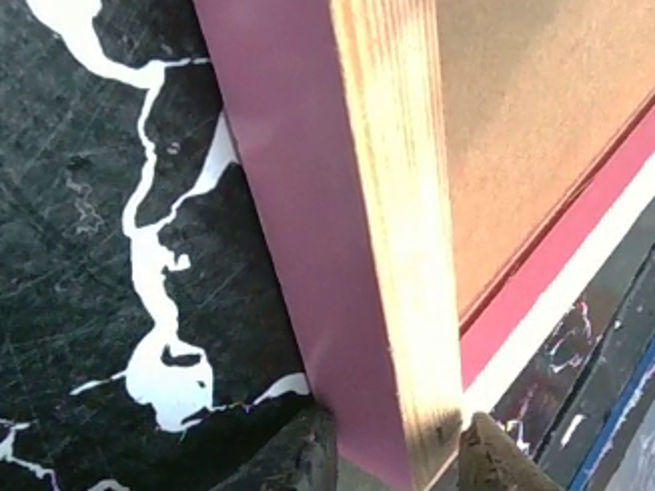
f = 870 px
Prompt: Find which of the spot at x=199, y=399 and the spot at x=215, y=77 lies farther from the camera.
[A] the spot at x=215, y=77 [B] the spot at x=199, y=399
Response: [B] the spot at x=199, y=399

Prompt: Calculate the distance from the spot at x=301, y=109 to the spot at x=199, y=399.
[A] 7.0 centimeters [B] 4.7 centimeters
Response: [B] 4.7 centimeters

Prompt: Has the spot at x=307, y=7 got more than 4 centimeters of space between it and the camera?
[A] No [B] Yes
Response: [B] Yes

